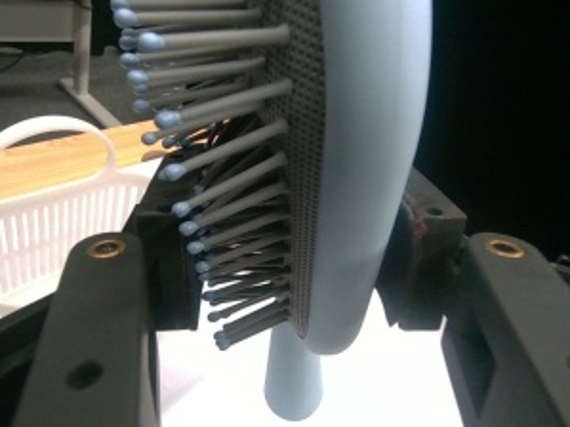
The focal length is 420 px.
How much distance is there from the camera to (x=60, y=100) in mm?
1664

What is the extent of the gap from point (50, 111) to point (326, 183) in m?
1.821

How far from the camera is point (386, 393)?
0.343m

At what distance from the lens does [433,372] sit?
0.380 meters

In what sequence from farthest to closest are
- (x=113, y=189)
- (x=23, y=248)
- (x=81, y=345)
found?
(x=113, y=189) > (x=23, y=248) > (x=81, y=345)

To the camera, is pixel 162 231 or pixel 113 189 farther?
pixel 113 189

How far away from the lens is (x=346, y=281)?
3.34 inches

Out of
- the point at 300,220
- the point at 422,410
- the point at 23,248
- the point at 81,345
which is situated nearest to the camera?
the point at 81,345

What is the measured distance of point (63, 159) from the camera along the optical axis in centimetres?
43.3

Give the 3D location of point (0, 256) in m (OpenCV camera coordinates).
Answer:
(-0.178, 0.027, 0.247)

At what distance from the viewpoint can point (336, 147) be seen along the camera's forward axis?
0.224 feet

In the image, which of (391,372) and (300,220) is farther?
(391,372)

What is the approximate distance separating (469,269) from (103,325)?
6.4 centimetres

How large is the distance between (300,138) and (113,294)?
0.134ft

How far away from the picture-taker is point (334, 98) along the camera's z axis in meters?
0.064

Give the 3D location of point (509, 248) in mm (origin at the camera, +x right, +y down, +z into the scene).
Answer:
(42, 7, 81)

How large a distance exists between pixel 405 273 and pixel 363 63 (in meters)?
0.046

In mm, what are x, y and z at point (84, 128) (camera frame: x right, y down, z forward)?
(-121, -51, 242)

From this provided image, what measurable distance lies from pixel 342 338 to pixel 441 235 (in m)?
0.033

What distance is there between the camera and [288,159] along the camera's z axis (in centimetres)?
7.8

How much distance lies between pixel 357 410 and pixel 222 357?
112 mm

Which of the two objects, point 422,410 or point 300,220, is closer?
point 300,220

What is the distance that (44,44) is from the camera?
6.164 feet
